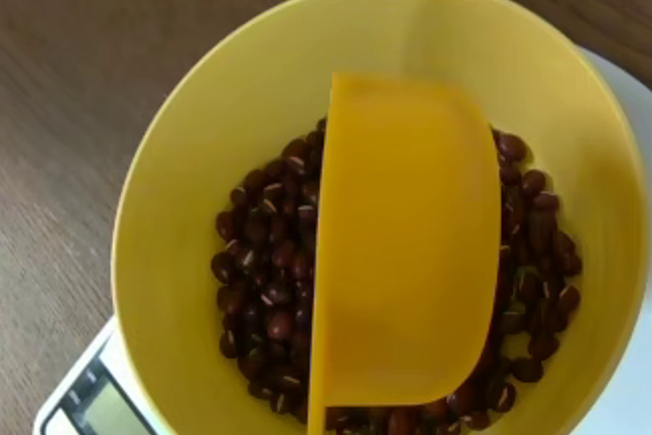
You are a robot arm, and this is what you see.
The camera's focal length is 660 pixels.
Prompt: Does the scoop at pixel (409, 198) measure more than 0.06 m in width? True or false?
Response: False

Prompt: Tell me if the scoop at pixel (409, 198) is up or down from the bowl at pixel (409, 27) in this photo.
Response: Down

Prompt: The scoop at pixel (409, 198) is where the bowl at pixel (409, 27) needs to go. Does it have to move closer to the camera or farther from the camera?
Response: Closer

